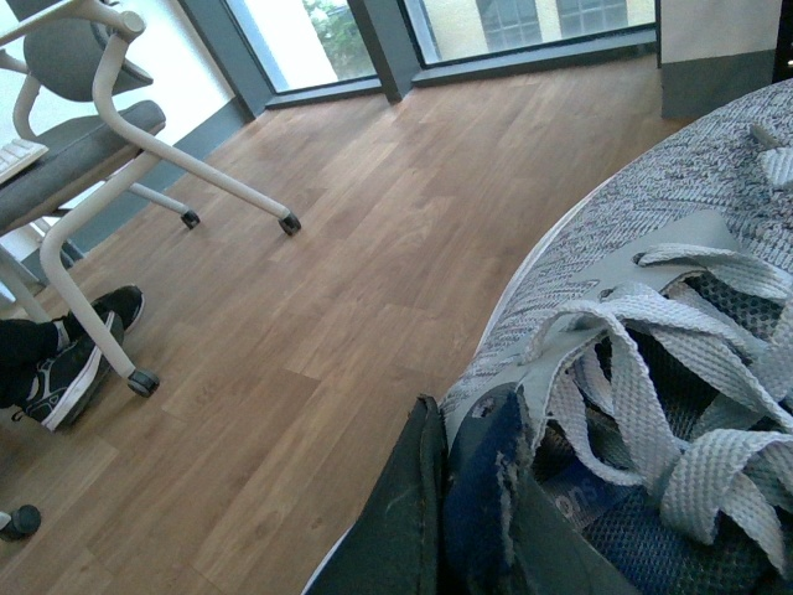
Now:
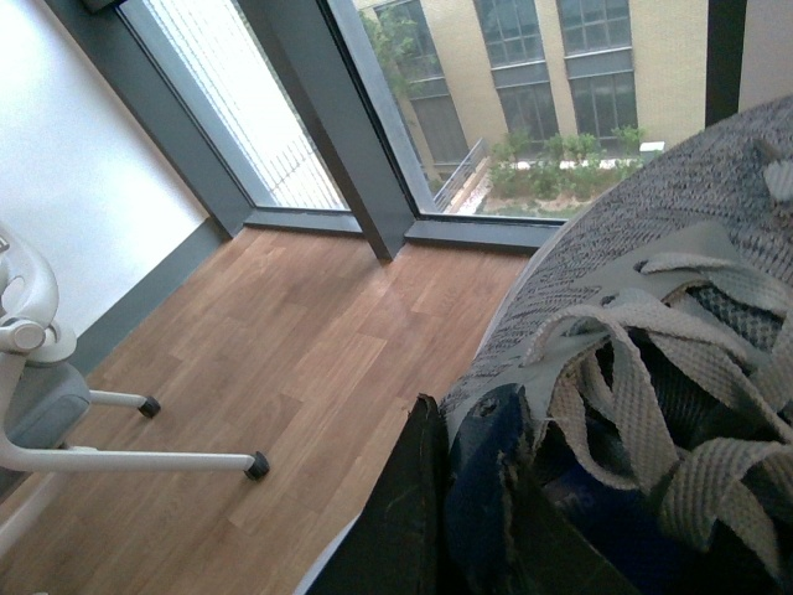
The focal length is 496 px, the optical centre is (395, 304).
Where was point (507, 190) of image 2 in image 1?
hidden
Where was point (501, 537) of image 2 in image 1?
on the gripper
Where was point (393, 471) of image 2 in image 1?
on the gripper
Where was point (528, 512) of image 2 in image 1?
on the gripper
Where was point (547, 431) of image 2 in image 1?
on the gripper
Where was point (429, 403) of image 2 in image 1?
on the gripper
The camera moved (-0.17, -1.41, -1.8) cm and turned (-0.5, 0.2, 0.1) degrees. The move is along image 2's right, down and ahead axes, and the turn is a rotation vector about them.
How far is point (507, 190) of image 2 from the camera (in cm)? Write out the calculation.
In image 1: hidden, so can't triangulate
Estimated depth ≈ 129.1 cm
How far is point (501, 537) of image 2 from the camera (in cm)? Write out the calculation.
In image 1: it moves with the camera, so can't triangulate
Estimated depth ≈ 6.3 cm
